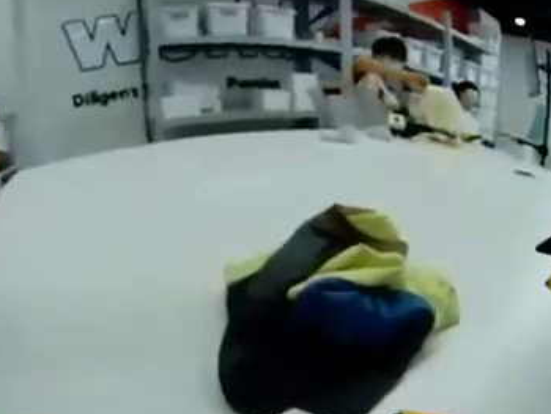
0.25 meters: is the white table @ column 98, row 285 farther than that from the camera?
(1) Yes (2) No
(1)

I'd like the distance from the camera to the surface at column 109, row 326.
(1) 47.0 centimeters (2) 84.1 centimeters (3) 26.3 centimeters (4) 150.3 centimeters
(3)

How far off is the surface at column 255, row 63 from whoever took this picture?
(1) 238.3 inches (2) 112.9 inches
(2)

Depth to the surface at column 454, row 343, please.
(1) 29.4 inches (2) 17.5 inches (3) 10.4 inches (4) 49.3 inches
(3)

